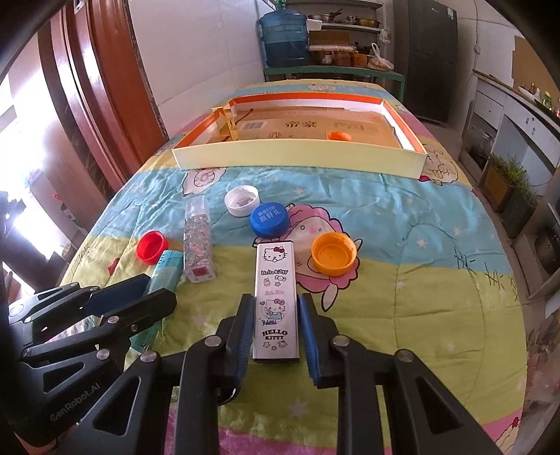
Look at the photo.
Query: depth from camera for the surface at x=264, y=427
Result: 8.7 centimetres.
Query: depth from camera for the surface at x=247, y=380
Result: 10.5 centimetres.
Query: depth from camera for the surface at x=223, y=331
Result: 8.8 centimetres.
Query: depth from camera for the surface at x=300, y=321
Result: 11.5 centimetres.
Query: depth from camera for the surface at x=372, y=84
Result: 54.4 centimetres.
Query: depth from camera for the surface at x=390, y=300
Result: 12.5 centimetres.
